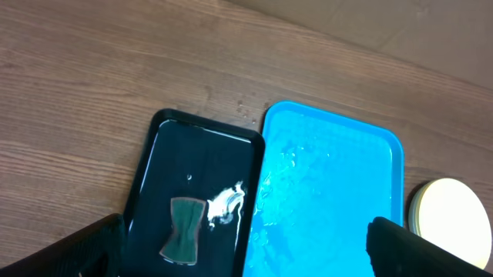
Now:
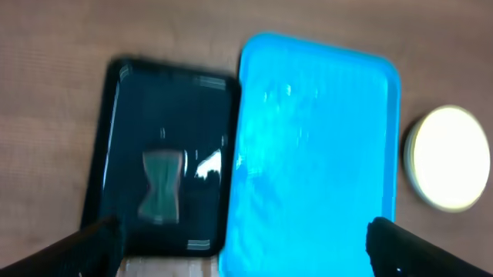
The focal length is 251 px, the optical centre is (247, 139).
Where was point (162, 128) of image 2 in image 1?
[191, 176]
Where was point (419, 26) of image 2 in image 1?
[417, 103]
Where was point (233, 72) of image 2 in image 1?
[257, 130]
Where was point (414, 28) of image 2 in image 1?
[413, 104]
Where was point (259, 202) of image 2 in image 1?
[273, 254]
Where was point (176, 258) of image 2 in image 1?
out of view
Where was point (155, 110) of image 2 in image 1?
[186, 158]
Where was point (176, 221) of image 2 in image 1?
[194, 265]
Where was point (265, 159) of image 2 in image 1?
[280, 212]
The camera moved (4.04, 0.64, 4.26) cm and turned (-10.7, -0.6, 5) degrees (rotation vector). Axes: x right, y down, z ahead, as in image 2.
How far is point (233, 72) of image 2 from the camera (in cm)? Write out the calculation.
In image 1: (257, 130)
Lens distortion: small
Corrected for the turn = (257, 130) rotated by (10.7, 0.6, -5) degrees = (257, 81)
Shift in x = 257 - 233 = 24 px
Pixels from centre = 257 - 247 = 10 px
Depth = (focal length × move right - pixels from centre × move ahead) / shift = (251 × 4.04 - 10 × 4.26) / 24 = (1014.04 - 42.6) / 24 = 971.44 / 24 = 40.5 cm
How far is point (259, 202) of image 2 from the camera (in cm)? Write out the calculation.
In image 1: (273, 254)
Lens distortion: small
Corrected for the turn = (273, 254) rotated by (10.7, 0.6, -5) degrees = (281, 199)
Shift in x = 281 - 259 = 22 px
Pixels from centre = 281 - 247 = 34 px
Depth = (focal length × move right - pixels from centre × move ahead) / shift = (251 × 4.04 - 34 × 4.26) / 22 = (1014.04 - 144.84) / 22 = 869.2 / 22 = 39.5 cm
